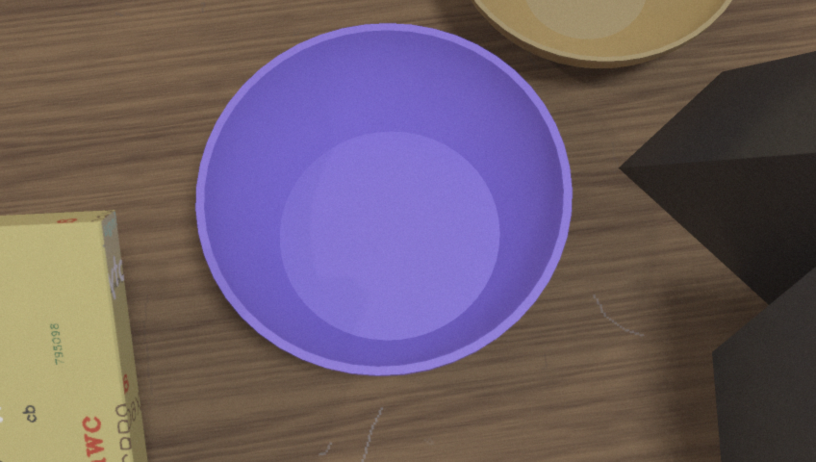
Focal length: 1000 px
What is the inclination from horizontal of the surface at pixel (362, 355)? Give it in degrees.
64
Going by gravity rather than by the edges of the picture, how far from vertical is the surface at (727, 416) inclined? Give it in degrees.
0
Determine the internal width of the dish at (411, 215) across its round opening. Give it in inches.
3
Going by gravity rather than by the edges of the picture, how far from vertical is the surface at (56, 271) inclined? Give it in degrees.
56
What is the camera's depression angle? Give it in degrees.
71
